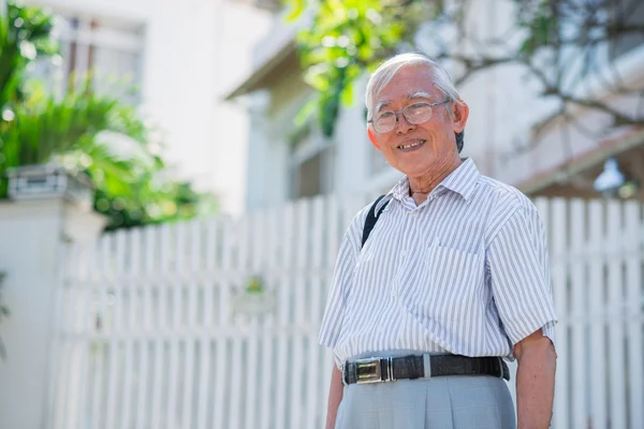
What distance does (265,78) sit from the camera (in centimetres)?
1295

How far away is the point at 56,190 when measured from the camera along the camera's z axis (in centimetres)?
671

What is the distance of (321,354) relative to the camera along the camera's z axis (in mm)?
6066

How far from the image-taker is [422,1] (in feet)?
29.6

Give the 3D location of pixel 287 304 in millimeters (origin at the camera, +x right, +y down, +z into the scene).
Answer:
(-213, 548, 6234)

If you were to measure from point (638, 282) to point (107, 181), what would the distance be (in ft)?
14.4

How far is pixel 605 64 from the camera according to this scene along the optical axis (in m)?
8.08

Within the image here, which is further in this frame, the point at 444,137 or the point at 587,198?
the point at 587,198

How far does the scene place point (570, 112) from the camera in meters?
8.27

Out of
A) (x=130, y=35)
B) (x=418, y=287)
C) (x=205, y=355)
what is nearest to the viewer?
(x=418, y=287)

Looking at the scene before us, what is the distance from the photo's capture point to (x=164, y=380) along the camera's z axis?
649 cm

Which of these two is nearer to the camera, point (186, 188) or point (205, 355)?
point (205, 355)

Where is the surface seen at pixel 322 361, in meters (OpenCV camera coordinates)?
(0.00, 0.88, 6.07)

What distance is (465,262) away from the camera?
8.49 ft

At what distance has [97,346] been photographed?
21.9ft

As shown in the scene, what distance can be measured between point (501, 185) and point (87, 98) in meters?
5.69

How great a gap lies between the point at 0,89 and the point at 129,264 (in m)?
1.85

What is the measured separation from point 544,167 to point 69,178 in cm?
399

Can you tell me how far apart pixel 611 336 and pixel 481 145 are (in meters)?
3.93

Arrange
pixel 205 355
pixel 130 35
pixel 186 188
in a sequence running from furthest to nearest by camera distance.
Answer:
pixel 130 35 > pixel 186 188 > pixel 205 355

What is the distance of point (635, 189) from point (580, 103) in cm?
126

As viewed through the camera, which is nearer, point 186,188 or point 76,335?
point 76,335

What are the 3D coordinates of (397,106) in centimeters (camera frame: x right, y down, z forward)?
(20, -29, 271)
